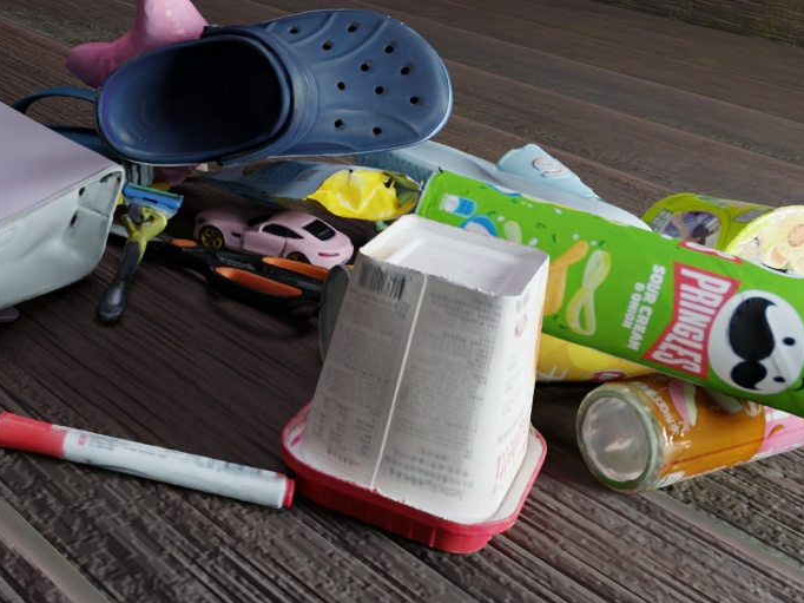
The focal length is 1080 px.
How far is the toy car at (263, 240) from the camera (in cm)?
79.2
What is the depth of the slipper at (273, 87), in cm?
74.6
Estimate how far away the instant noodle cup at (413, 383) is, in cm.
51.8
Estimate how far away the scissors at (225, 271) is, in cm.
76.1
